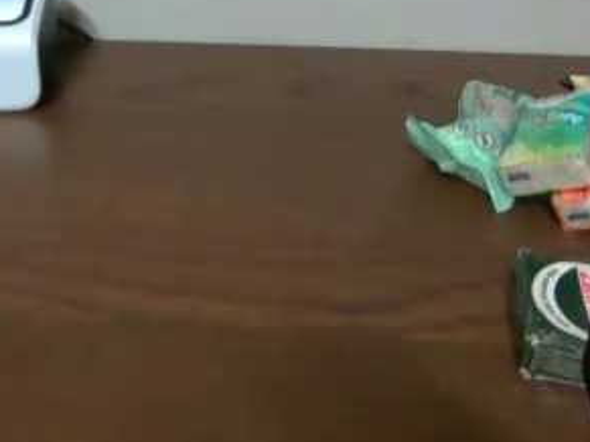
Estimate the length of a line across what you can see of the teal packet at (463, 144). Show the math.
Physical size ~ 5.8 cm
Endpoints: (410, 139), (503, 148)
Apparent size = sqrt((503 - 410)**2 + (148 - 139)**2) = 93 px
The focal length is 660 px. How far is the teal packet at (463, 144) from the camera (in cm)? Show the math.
Depth = focal length * physical size / apparent size = 660 * 5.8 / 93 = 41.2 cm
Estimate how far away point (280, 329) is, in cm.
32.3
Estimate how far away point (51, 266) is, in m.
0.360
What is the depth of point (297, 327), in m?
0.324
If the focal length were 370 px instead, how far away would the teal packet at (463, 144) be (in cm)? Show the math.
Depth = focal length * physical size / apparent size = 370 * 5.8 / 93 = 23.1 cm
